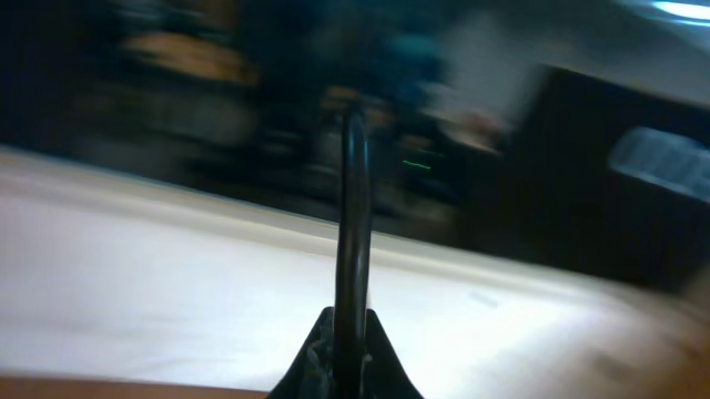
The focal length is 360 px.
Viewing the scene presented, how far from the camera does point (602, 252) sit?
723 millimetres

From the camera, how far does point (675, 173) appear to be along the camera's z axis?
646 mm

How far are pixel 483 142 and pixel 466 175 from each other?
0.06 metres

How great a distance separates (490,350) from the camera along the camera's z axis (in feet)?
2.60

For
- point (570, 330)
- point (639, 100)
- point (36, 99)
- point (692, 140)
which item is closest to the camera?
point (36, 99)

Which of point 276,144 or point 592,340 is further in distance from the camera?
point 592,340

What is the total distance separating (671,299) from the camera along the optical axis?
0.83 m

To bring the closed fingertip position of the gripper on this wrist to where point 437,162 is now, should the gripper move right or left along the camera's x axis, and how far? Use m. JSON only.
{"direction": "right", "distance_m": 0.131}

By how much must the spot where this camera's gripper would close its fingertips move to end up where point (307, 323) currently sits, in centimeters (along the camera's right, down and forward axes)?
(-8.5, 18.7, 55.1)

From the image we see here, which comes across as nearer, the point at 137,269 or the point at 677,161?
the point at 137,269

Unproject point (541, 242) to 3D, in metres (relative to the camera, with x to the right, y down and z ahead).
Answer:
(0.358, 0.080, 0.687)

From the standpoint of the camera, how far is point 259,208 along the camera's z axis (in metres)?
0.54

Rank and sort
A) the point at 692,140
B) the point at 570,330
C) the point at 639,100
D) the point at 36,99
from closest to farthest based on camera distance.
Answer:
the point at 36,99, the point at 639,100, the point at 692,140, the point at 570,330

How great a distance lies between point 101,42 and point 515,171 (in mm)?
626

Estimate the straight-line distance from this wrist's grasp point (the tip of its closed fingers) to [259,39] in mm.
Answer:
462

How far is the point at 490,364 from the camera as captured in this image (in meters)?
0.82

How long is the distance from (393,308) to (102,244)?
1.567 ft

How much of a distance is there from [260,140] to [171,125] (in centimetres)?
12.2

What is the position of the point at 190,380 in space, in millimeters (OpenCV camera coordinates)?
(-309, 338, 668)

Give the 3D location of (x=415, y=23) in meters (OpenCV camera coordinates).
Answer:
(0.080, -0.236, 0.478)

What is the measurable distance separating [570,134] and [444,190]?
224 millimetres

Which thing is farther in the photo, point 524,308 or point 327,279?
point 524,308

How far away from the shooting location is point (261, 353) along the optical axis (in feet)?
2.18

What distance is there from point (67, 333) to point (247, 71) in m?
0.50

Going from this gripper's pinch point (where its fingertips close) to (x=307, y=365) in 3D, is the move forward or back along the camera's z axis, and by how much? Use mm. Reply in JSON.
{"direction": "back", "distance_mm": 30}

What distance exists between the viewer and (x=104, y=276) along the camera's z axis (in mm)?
524

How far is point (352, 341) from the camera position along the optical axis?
7.4 cm
